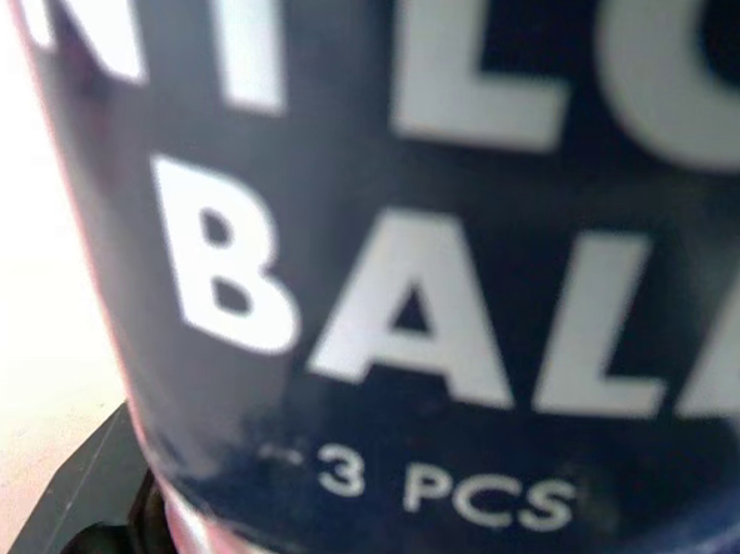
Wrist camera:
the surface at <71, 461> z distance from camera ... 6.6 cm
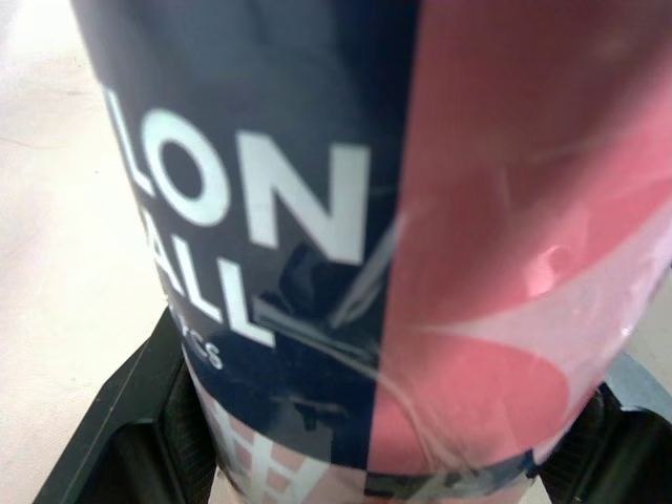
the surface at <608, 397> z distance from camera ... 6.1 cm
